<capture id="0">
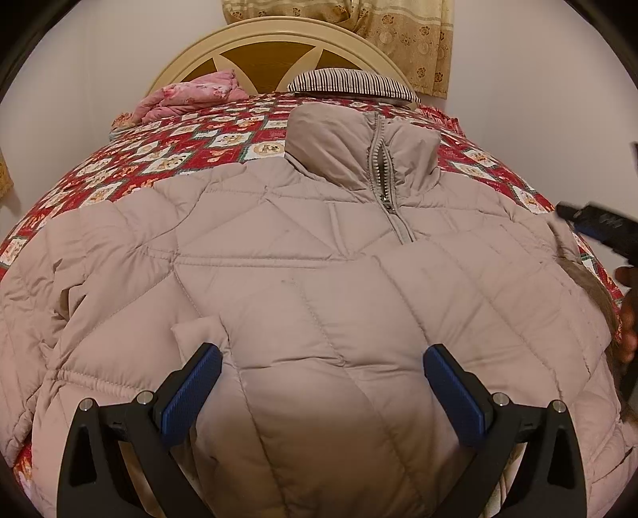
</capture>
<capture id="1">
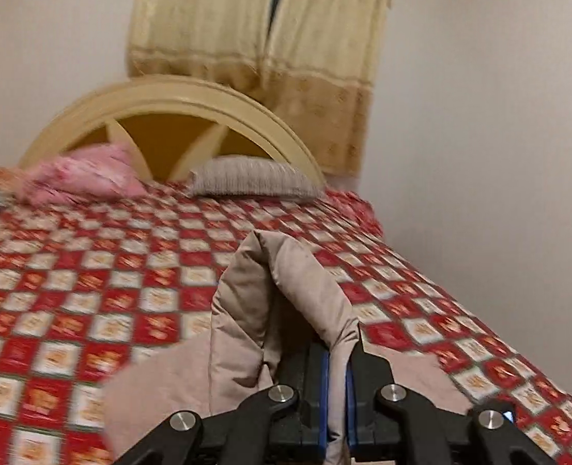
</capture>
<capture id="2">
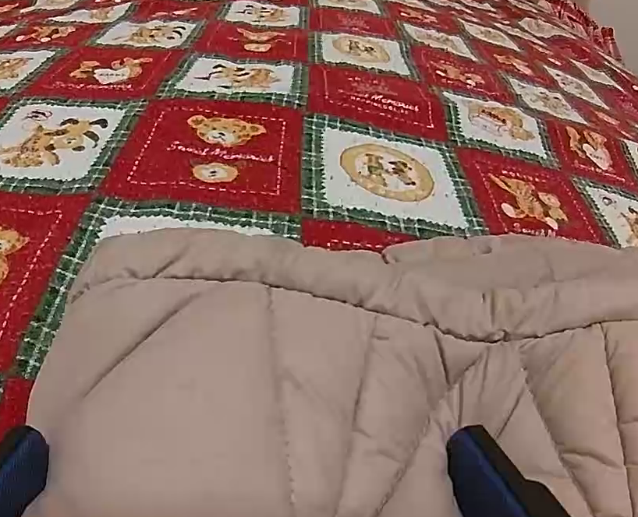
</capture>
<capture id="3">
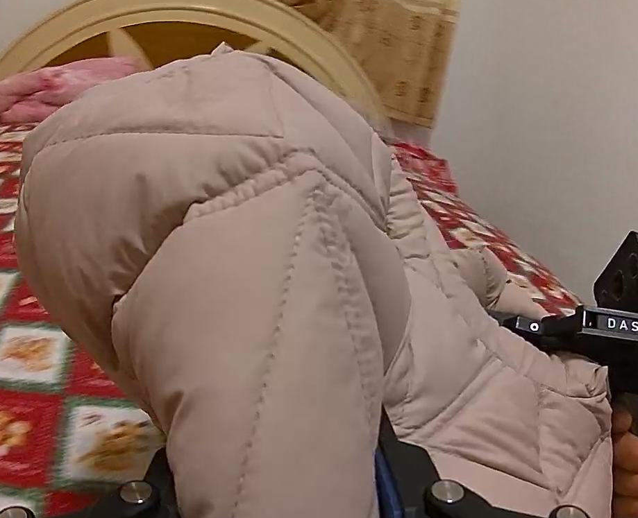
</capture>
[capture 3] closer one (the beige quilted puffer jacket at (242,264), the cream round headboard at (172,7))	The beige quilted puffer jacket.
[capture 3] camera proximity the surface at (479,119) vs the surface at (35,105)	The surface at (35,105).
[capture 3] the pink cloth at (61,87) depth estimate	100.7 cm.
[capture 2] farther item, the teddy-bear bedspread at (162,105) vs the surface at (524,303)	The teddy-bear bedspread at (162,105).
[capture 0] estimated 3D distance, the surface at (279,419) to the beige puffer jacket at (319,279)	6.7 cm.
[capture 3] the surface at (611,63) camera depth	128.9 cm.
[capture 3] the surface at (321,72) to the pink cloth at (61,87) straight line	100.1 cm.
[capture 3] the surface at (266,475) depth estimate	7.7 cm.
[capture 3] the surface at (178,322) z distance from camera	9.1 cm.
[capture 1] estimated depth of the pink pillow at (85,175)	104.6 cm.
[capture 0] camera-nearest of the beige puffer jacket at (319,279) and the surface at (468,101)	The beige puffer jacket at (319,279).
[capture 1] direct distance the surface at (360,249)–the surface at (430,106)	125.3 cm.
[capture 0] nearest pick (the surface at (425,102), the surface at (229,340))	The surface at (229,340).
